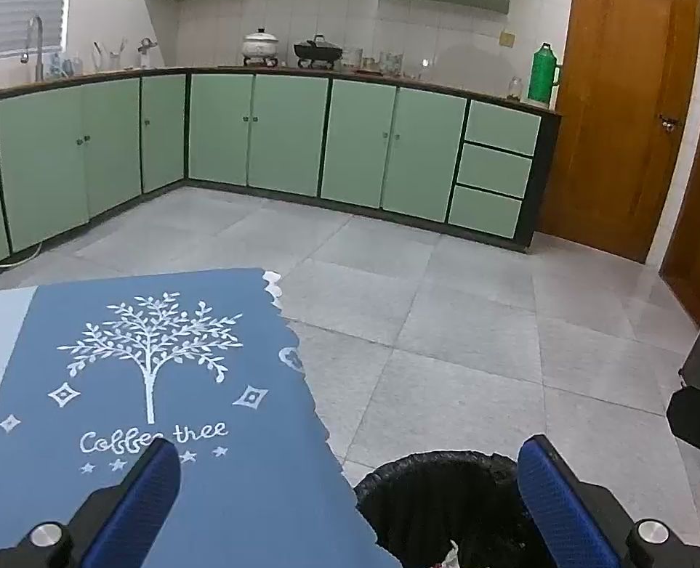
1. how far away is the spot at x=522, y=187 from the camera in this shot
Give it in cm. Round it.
Looks like 212 centimetres.
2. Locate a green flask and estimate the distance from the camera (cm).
x=543, y=72, 192 centimetres
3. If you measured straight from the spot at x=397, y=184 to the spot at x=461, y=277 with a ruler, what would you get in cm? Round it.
Roughly 70 centimetres in a straight line.
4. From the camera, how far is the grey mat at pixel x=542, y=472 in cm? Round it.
I'd need a view that shows the grey mat, and this one doesn't.
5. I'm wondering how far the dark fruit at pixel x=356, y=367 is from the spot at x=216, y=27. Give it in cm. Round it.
I can't answer that: there isn't a dark fruit in the photo.
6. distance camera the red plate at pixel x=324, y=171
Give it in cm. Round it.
I'd need a view that shows the red plate, and this one doesn't.
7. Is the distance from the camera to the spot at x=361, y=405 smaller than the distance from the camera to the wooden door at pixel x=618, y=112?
Yep
